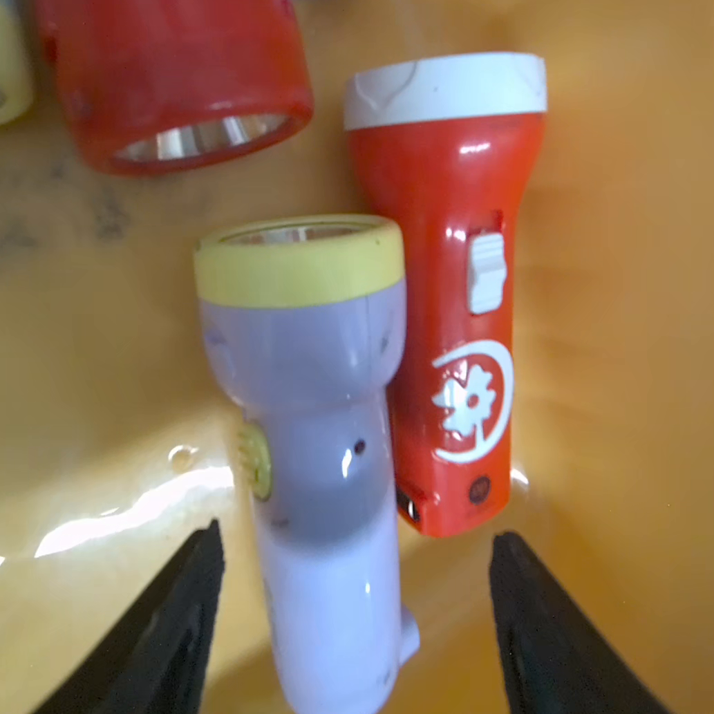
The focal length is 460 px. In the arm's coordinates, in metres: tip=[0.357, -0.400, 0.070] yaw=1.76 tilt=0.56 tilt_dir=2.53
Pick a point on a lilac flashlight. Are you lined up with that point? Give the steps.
Lilac flashlight: at (313, 438)
Where the gripper would land: (343, 530)
Offset right in the picture ≈ -0.008 m
Offset up in the picture ≈ 0.023 m
Picture right, in the arm's axes = (cos(yaw), sin(yaw)) = (cos(1.76), sin(1.76)) = (-0.188, 0.982)
Picture up, in the arm's axes = (-sin(yaw), cos(yaw)) = (-0.982, -0.188)
Move = offset right × picture right + offset up × picture up = -0.008 × (-0.188, 0.982) + 0.023 × (-0.982, -0.188) = (-0.021, -0.012) m
New position = tip + move = (0.357, -0.400) + (-0.021, -0.012) = (0.336, -0.412) m
Length of the move = √((-0.021)² + (-0.012)²) = 0.024 m
Lined up (within 0.02 m)? 0.024 ≥ 0.02, so no
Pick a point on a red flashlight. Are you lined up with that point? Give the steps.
Red flashlight: at (457, 339)
Where the gripper would land: (343, 530)
Offset right in the picture ≈ 0.031 m
Offset up in the picture ≈ 0.039 m
Picture right, in the arm's axes = (cos(yaw), sin(yaw)) = (cos(1.76), sin(1.76)) = (-0.188, 0.982)
Picture up, in the arm's axes = (-sin(yaw), cos(yaw)) = (-0.982, -0.188)
Move = offset right × picture right + offset up × picture up = 0.031 × (-0.188, 0.982) + 0.039 × (-0.982, -0.188) = (-0.044, 0.023) m
New position = tip + move = (0.357, -0.400) + (-0.044, 0.023) = (0.313, -0.377) m
Length of the move = √((-0.044)² + 0.023²) = 0.050 m
Lined up (within 0.02 m)? 0.050 ≥ 0.02, so no
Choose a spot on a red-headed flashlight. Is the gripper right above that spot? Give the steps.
Red-headed flashlight: at (163, 36)
Where the gripper would land: (343, 530)
Offset right in the picture ≈ -0.033 m
Offset up in the picture ≈ 0.091 m
Picture right, in the arm's axes = (cos(yaw), sin(yaw)) = (cos(1.76), sin(1.76)) = (-0.188, 0.982)
Picture up, in the arm's axes = (-sin(yaw), cos(yaw)) = (-0.982, -0.188)
Move = offset right × picture right + offset up × picture up = -0.033 × (-0.188, 0.982) + 0.091 × (-0.982, -0.188) = (-0.083, -0.050) m
New position = tip + move = (0.357, -0.400) + (-0.083, -0.050) = (0.274, -0.450) m
Length of the move = √((-0.083)² + (-0.050)²) = 0.097 m
Lined up (within 0.02 m)? 0.097 ≥ 0.02, so no
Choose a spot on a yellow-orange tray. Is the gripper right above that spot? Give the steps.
Yellow-orange tray: at (652, 252)
Where the gripper would land: (343, 530)
Offset right in the picture ≈ 0.069 m
Offset up in the picture ≈ 0.059 m
Picture right, in the arm's axes = (cos(yaw), sin(yaw)) = (cos(1.76), sin(1.76)) = (-0.188, 0.982)
Picture up, in the arm's axes = (-sin(yaw), cos(yaw)) = (-0.982, -0.188)
Move = offset right × picture right + offset up × picture up = 0.069 × (-0.188, 0.982) + 0.059 × (-0.982, -0.188) = (-0.071, 0.057) m
New position = tip + move = (0.357, -0.400) + (-0.071, 0.057) = (0.286, -0.343) m
Length of the move = √((-0.071)² + 0.057²) = 0.091 m
Lined up (within 0.02 m)? 0.091 ≥ 0.02, so no
